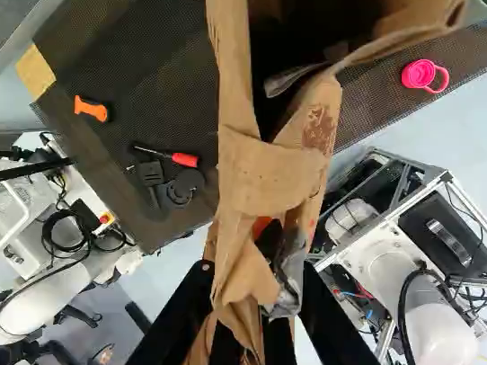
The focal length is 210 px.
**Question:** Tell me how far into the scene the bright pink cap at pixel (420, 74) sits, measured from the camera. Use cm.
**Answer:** About 39.9 centimetres.

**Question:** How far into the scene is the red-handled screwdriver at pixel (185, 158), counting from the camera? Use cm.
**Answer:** About 50.5 centimetres.

